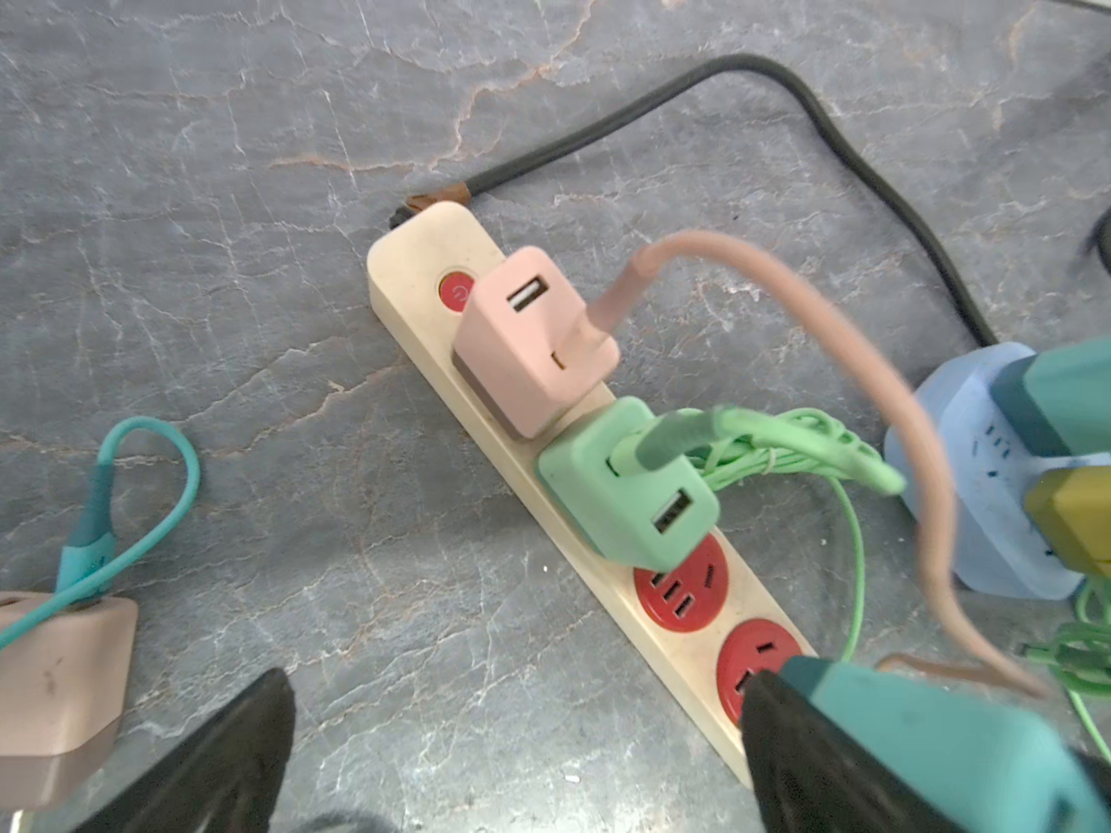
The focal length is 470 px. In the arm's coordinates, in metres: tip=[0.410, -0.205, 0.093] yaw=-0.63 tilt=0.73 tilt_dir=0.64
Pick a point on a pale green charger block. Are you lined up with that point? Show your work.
Pale green charger block: at (615, 507)
Where the gripper would land if lowered straight down: (460, 614)
Error right in the picture: about 0.027 m
Error up in the picture: about 0.034 m
Picture right, in the arm's axes = (cos(yaw), sin(yaw)) = (cos(-0.63), sin(-0.63)) = (0.808, -0.589)
Picture up, in the arm's axes = (-sin(yaw), cos(yaw)) = (0.589, 0.808)
Move = error right * picture right + error up * picture up = 0.027 * (0.808, -0.589) + 0.034 * (0.589, 0.808) = (0.042, 0.012) m
Target = tip + move = (0.410, -0.205) + (0.042, 0.012) = (0.452, -0.193) m
Length of the move = sqrt(0.042^2 + 0.012^2) = 0.044 m
Lined up (within 0.02 m)? 0.044 >= 0.02, so no
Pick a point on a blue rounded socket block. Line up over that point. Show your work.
Blue rounded socket block: at (1008, 562)
Where the gripper would land if lowered straight down: (460, 614)
Error right in the picture: about 0.239 m
Error up in the picture: about 0.016 m
Picture right, in the arm's axes = (cos(yaw), sin(yaw)) = (cos(-0.63), sin(-0.63)) = (0.808, -0.589)
Picture up, in the arm's axes = (-sin(yaw), cos(yaw)) = (0.589, 0.808)
Move = error right * picture right + error up * picture up = 0.239 * (0.808, -0.589) + 0.016 * (0.589, 0.808) = (0.203, -0.128) m
Target = tip + move = (0.410, -0.205) + (0.203, -0.128) = (0.613, -0.333) m
Length of the move = sqrt(0.203^2 + (-0.128)^2) = 0.240 m
Lined up before the move (within 0.02 m)? 0.240 >= 0.02, so no
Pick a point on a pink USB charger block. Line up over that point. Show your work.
Pink USB charger block: at (527, 305)
Where the gripper would land if lowered straight down: (460, 614)
Error right in the picture: about 0.003 m
Error up in the picture: about 0.083 m
Picture right, in the arm's axes = (cos(yaw), sin(yaw)) = (cos(-0.63), sin(-0.63)) = (0.808, -0.589)
Picture up, in the arm's axes = (-sin(yaw), cos(yaw)) = (0.589, 0.808)
Move = error right * picture right + error up * picture up = 0.003 * (0.808, -0.589) + 0.083 * (0.589, 0.808) = (0.051, 0.065) m
Target = tip + move = (0.410, -0.205) + (0.051, 0.065) = (0.461, -0.140) m
Length of the move = sqrt(0.051^2 + 0.065^2) = 0.083 m
Lined up before the move (within 0.02 m)? 0.083 >= 0.02, so no
